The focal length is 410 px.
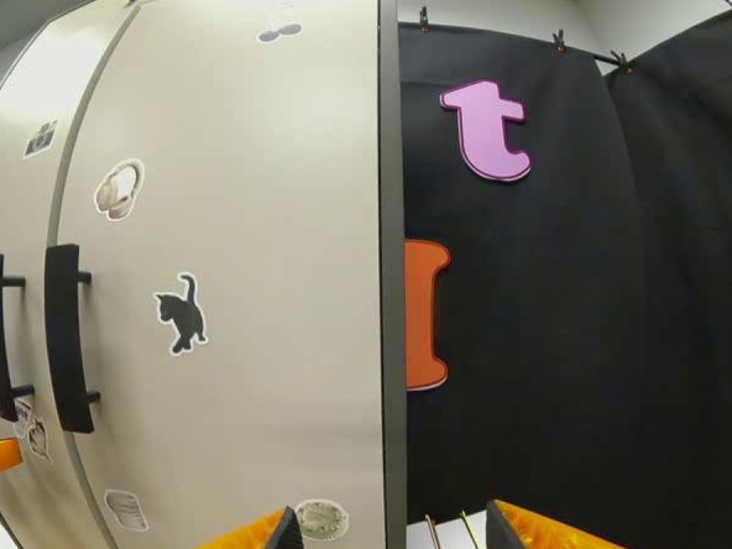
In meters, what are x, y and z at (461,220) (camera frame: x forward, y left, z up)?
(0.746, -0.184, 0.122)

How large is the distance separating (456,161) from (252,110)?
57.6 cm

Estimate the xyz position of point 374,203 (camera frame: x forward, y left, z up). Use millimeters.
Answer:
(274, -5, 57)

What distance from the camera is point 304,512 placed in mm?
248

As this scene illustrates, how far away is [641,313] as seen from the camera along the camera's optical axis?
70.6 centimetres

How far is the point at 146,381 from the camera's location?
24.5cm

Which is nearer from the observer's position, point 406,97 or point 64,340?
point 64,340

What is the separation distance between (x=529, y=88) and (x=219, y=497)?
1.064 m

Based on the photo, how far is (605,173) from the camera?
767mm

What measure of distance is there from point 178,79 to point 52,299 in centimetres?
22.4

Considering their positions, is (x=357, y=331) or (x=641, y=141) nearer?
(x=357, y=331)

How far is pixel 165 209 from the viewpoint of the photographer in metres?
0.259

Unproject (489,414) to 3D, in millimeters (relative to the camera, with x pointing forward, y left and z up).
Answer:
(686, -237, -301)

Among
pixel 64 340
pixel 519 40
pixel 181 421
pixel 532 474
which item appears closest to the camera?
pixel 64 340

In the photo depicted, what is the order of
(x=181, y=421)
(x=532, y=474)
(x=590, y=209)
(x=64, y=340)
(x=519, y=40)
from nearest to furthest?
(x=64, y=340) < (x=181, y=421) < (x=532, y=474) < (x=590, y=209) < (x=519, y=40)

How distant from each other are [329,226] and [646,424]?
87.3 centimetres

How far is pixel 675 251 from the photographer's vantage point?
26.76 inches

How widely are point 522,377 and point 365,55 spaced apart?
669 mm

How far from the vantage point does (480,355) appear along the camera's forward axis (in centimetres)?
70.4

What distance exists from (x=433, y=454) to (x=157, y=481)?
57.1 centimetres

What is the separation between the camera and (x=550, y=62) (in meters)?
0.858

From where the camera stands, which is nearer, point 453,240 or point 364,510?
point 364,510

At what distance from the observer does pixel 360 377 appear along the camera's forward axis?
0.856 feet
